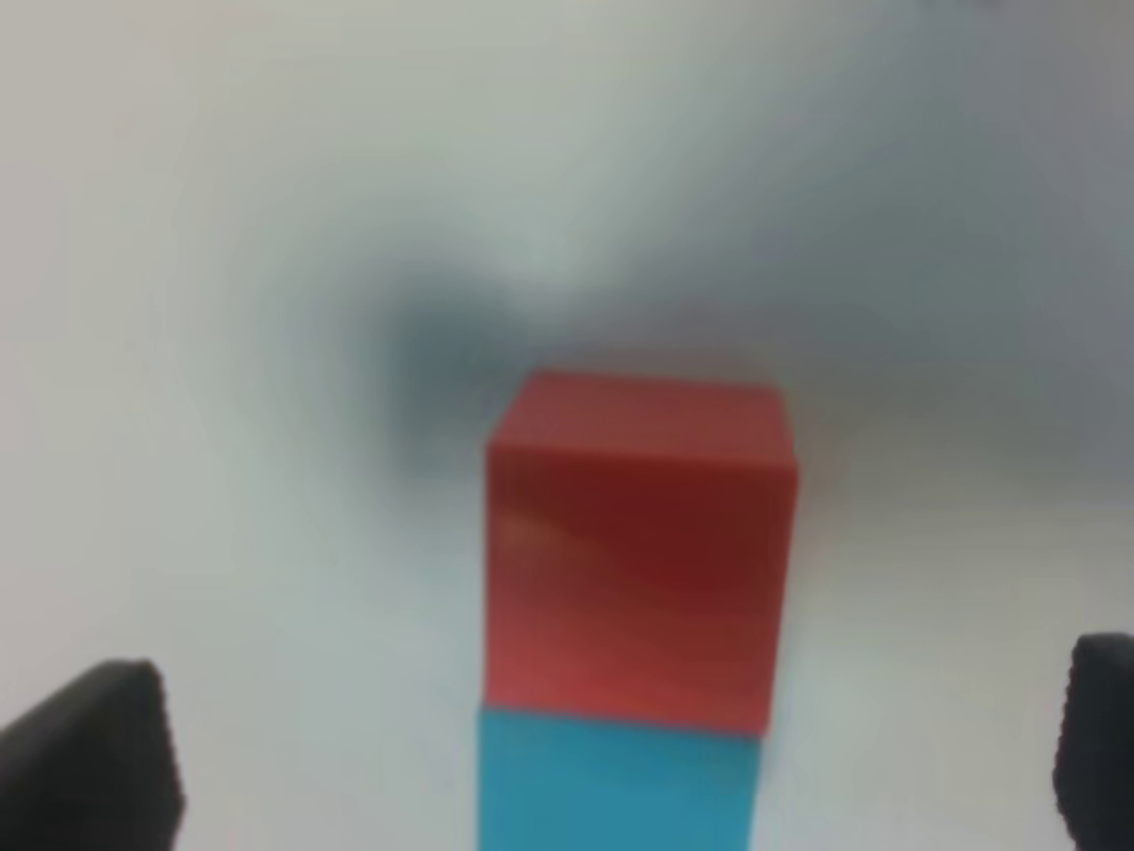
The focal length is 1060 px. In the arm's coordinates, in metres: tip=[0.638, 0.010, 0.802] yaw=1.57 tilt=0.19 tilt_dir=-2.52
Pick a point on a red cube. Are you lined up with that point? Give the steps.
Red cube: at (642, 532)
Going straight down, the gripper lands at: (620, 596)
Error right in the picture ≈ 0.003 m
Error up in the picture ≈ 0.010 m
Picture right, in the arm's axes = (cos(yaw), sin(yaw)) = (cos(1.57), sin(1.57)) = (0.001, 1.000)
Picture up, in the arm's axes = (-sin(yaw), cos(yaw)) = (-1.000, 0.001)
Move = error right × picture right + error up × picture up = 0.003 × (0.001, 1.000) + 0.010 × (-1.000, 0.001) = (-0.010, 0.003) m
Goal = tip + move = (0.638, 0.010) + (-0.010, 0.003) = (0.628, 0.013) m
Distance to move = √((-0.010)² + 0.003²) = 0.010 m
Lined up (within 0.02 m)? 0.010 < 0.02, so yes
